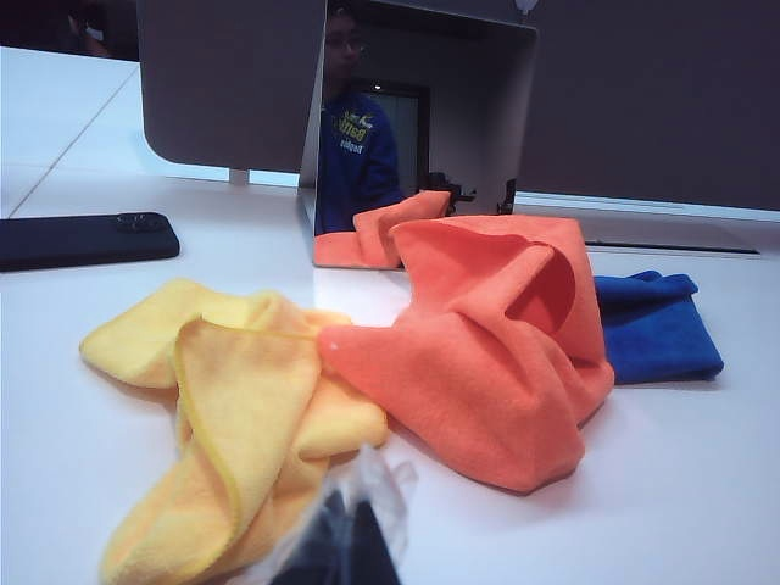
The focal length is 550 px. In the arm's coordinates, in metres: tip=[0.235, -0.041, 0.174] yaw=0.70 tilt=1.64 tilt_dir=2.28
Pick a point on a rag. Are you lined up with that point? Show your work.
Rag: at (488, 341)
Where the gripper would land if it went straight down: below the picture
Offset right in the picture: about 0.069 m
Offset up in the picture: about 0.211 m
Picture right, in the arm's axes = (cos(yaw), sin(yaw)) = (cos(0.70), sin(0.70)) = (0.765, 0.644)
Picture up, in the arm's axes = (-sin(yaw), cos(yaw)) = (-0.644, 0.765)
Move = offset right * picture right + offset up * picture up = 0.069 * (0.765, 0.644) + 0.211 * (-0.644, 0.765) = (-0.083, 0.206) m
Target = tip + move = (0.235, -0.041) + (-0.083, 0.206) = (0.152, 0.165) m
Length of the move = sqrt((-0.083)^2 + 0.206^2) = 0.222 m
Lined up (within 0.02 m)? 0.222 >= 0.02, so no
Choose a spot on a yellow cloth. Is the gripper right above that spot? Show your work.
Yellow cloth: at (232, 414)
Where the gripper would land if it went straight down: below the picture
Offset right in the picture: about -0.064 m
Offset up in the picture: about 0.157 m
Picture right, in the arm's axes = (cos(yaw), sin(yaw)) = (cos(0.70), sin(0.70)) = (0.765, 0.644)
Picture up, in the arm's axes = (-sin(yaw), cos(yaw)) = (-0.644, 0.765)
Move = offset right * picture right + offset up * picture up = -0.064 * (0.765, 0.644) + 0.157 * (-0.644, 0.765) = (-0.150, 0.079) m
Target = tip + move = (0.235, -0.041) + (-0.150, 0.079) = (0.085, 0.038) m
Length of the move = sqrt((-0.150)^2 + 0.079^2) = 0.170 m
Lined up (within 0.02 m)? 0.170 >= 0.02, so no
